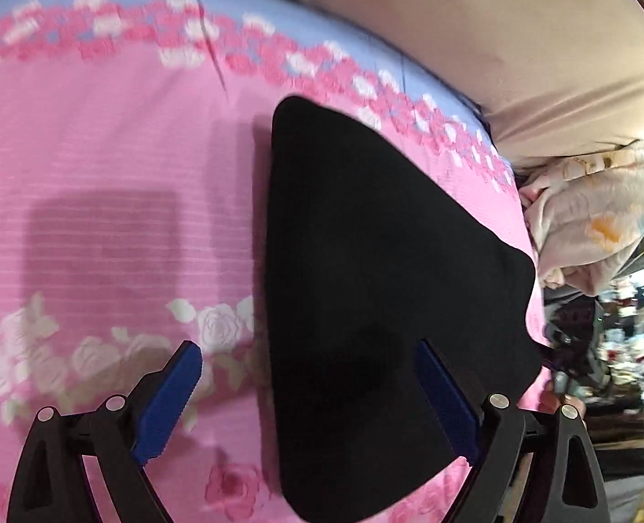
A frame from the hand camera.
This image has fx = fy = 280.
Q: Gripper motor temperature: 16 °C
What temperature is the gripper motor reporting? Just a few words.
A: It reads 16 °C.
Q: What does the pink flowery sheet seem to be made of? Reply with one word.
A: Fabric
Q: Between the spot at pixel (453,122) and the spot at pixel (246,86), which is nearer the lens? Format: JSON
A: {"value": "spot at pixel (246,86)"}
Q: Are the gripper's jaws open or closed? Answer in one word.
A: Open
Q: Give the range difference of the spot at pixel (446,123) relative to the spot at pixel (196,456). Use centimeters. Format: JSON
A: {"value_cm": 29.6}
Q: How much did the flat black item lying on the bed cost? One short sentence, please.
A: I can't tell its price from a photo.
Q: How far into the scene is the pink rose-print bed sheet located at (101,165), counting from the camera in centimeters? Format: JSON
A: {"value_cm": 11.1}
